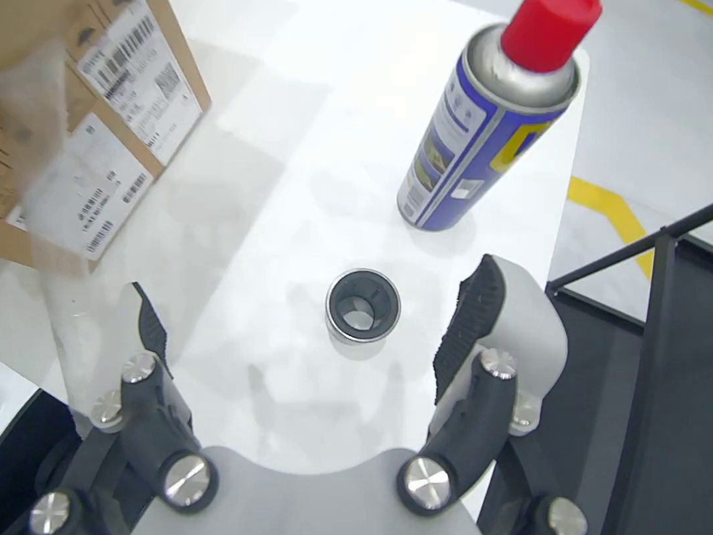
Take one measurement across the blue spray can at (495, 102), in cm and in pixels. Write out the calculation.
Real span ≈ 6.2 cm
Edge pixels: (455, 63), (536, 142)
Span in the image = √((536 − 455)² + (142 − 63)²) = 113 px
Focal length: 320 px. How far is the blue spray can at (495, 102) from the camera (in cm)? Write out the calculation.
Distance from the camera = focal length × real span ÷ span in the image = 320 × 6.2 ÷ 113 = 17.6 cm
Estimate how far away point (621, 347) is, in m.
0.740
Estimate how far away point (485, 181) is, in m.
0.209
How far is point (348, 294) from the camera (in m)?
0.248
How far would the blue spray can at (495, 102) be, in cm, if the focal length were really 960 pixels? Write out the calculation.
Distance from the camera = focal length × real span ÷ span in the image = 960 × 6.2 ÷ 113 = 52.7 cm
